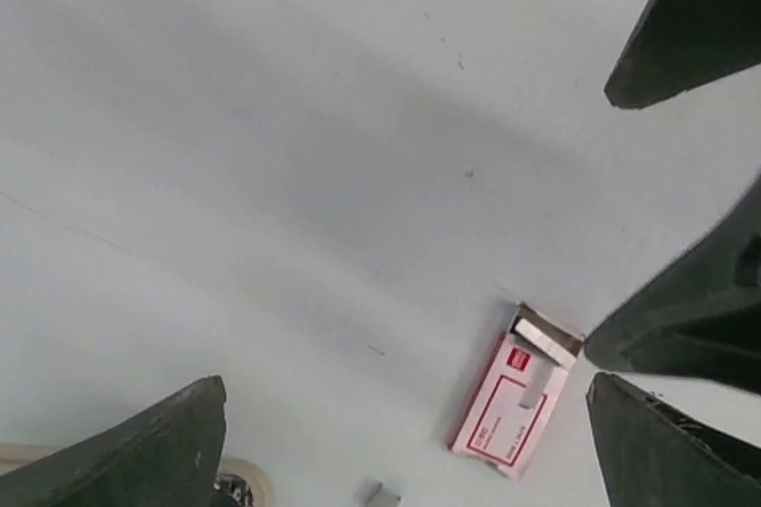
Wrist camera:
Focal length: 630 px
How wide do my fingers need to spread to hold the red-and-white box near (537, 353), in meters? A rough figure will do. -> That'd be about 0.04 meters.
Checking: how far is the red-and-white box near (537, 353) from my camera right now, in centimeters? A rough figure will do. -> Approximately 32 centimeters.
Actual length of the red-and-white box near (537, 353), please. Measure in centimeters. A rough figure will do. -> It comes to about 8 centimeters.
